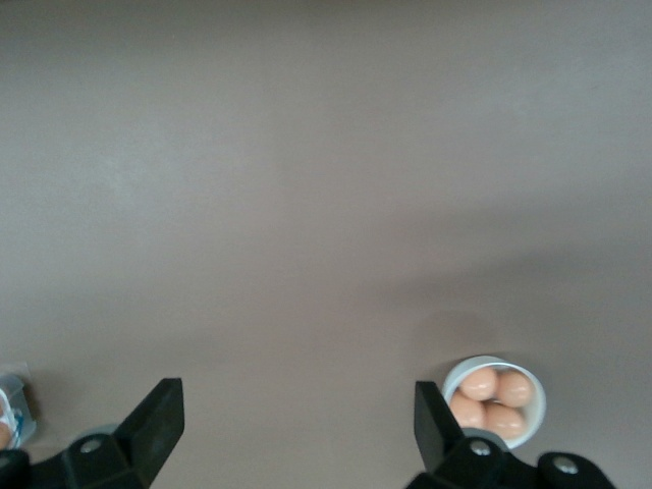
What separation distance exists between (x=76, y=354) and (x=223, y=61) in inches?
16.34

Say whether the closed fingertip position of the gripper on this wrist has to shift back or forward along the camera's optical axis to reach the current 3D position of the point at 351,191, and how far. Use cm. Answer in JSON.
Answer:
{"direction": "forward", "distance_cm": 30.9}

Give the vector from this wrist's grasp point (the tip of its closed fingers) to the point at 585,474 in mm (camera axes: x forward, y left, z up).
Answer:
(-72, -71, 6)

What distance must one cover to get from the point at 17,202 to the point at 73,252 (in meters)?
0.088

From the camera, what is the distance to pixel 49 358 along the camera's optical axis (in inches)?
20.18

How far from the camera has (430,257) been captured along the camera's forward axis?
486 mm

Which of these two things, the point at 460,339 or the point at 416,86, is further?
the point at 460,339

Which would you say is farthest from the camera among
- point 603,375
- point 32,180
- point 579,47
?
point 603,375

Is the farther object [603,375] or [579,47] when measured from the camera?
[603,375]

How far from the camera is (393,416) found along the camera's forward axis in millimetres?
521

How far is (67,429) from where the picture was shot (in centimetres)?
53.0

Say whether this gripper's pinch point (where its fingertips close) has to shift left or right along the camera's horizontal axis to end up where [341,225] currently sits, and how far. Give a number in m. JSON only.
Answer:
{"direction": "right", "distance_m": 0.027}

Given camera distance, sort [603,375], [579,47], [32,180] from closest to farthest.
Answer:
1. [579,47]
2. [32,180]
3. [603,375]

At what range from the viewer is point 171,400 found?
0.138 meters

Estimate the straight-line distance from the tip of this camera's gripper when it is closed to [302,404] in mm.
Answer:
387

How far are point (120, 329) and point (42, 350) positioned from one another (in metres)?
0.111

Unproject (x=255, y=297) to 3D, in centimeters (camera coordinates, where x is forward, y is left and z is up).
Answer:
(49.6, 9.2, -6.5)

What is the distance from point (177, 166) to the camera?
0.470m

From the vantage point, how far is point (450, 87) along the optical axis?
45.2 centimetres

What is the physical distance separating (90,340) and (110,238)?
0.140 meters

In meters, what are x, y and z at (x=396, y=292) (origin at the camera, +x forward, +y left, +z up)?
(0.493, -0.085, -0.058)

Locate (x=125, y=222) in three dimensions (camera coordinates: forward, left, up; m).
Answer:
(0.481, 0.249, 0.029)

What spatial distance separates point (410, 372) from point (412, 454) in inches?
4.76

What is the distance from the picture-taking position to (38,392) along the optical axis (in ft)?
1.710

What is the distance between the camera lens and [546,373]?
0.509 metres

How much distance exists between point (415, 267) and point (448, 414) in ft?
1.221

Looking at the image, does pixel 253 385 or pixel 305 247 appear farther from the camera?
pixel 253 385
